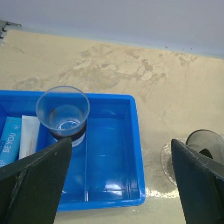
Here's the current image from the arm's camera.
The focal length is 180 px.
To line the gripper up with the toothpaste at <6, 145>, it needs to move 216 millimetres left.
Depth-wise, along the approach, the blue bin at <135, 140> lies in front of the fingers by 96 millimetres.
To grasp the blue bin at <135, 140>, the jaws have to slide right.
